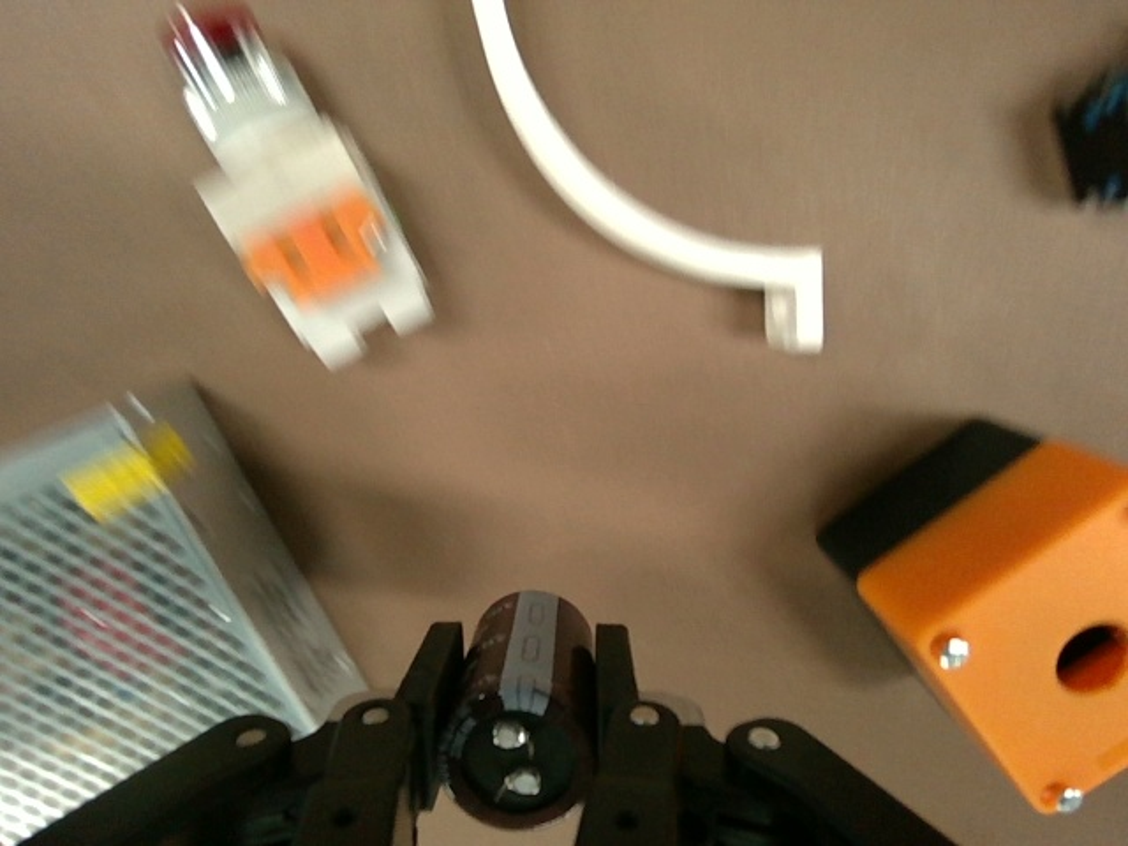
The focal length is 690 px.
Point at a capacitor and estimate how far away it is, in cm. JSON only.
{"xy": [519, 749], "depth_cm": 12.1}
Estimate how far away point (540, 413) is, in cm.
20.7
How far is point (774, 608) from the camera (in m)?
0.233
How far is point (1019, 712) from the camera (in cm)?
17.6
